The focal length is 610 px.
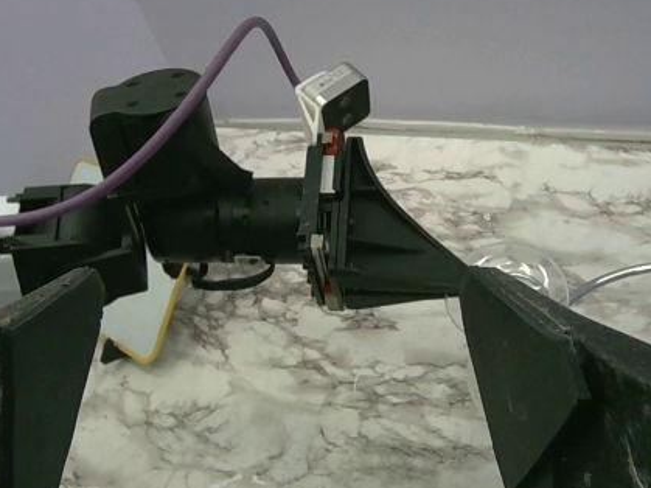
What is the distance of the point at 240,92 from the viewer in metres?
1.072

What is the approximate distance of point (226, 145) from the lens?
1.058 meters

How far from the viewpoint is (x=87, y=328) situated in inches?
5.48

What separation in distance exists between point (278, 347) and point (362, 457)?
17.2cm

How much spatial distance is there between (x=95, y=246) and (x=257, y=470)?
33.0 cm

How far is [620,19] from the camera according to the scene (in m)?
0.678

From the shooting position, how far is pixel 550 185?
2.442 feet

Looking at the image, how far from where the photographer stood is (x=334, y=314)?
713 millimetres

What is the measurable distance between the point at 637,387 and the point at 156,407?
0.685m

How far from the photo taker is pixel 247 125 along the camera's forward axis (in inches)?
42.64

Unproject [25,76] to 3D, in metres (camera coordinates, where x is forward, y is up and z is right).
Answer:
(0.879, 0.248, -0.446)

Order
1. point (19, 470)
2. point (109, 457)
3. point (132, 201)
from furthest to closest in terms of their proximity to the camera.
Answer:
point (109, 457) > point (132, 201) > point (19, 470)

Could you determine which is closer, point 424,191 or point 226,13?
point 424,191

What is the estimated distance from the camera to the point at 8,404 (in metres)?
0.102

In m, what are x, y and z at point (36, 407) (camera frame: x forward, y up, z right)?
(0.112, -0.030, -0.053)

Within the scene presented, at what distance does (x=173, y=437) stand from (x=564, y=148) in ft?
1.921

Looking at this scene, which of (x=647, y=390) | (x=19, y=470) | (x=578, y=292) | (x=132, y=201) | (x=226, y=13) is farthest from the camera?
(x=226, y=13)

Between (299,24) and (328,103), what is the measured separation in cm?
54.9

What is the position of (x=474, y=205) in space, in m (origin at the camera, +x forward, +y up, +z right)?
(0.762, 0.048, 0.184)

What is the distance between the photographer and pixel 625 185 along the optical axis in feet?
2.319

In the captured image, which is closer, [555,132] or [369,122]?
[555,132]

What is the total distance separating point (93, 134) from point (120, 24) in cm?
76.5

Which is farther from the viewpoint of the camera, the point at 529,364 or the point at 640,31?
the point at 640,31
